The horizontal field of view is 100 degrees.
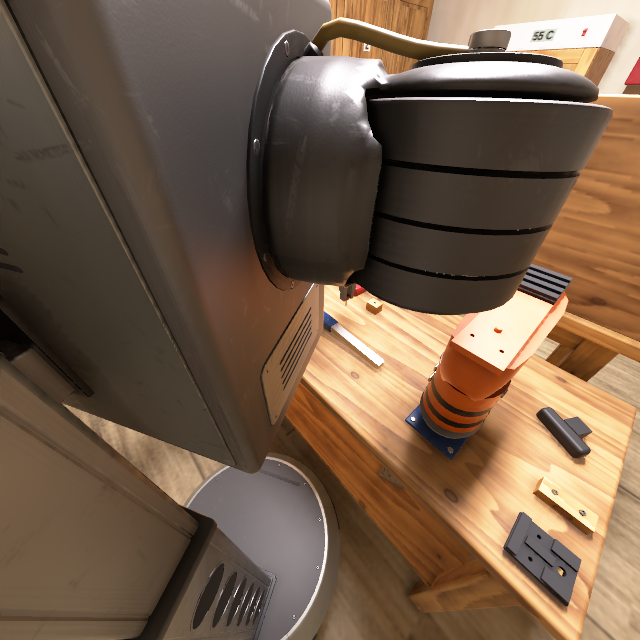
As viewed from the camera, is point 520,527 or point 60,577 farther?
point 520,527

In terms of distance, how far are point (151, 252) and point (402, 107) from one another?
0.331 ft

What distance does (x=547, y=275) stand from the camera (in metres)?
0.49

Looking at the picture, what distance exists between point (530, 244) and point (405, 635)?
126.1 cm

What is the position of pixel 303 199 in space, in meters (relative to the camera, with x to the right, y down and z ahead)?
(-0.007, -0.051, 0.114)

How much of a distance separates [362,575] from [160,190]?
1285 millimetres

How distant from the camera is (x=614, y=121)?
49.7cm

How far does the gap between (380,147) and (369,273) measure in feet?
0.18

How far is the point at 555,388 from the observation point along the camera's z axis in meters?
0.65

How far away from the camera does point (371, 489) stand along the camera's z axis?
3.005ft

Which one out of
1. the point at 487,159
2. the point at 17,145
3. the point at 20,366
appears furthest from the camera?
the point at 20,366

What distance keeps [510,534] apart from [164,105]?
637 millimetres

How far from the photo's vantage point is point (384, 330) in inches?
31.37

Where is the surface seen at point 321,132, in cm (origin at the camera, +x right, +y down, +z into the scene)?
(0.1, -7.4, 10.5)

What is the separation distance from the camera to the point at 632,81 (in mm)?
1548

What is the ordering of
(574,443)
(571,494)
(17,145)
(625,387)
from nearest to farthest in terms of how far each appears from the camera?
(17,145) < (571,494) < (574,443) < (625,387)

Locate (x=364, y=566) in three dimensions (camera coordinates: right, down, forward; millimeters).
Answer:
(159, 880, 955)

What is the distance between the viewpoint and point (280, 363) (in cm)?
19.4

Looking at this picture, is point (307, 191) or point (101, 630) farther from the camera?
point (101, 630)

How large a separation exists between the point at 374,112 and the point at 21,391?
19.9 cm

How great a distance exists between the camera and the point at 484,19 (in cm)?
201.9

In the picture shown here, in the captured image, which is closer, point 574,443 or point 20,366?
point 20,366

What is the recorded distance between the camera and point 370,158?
106mm
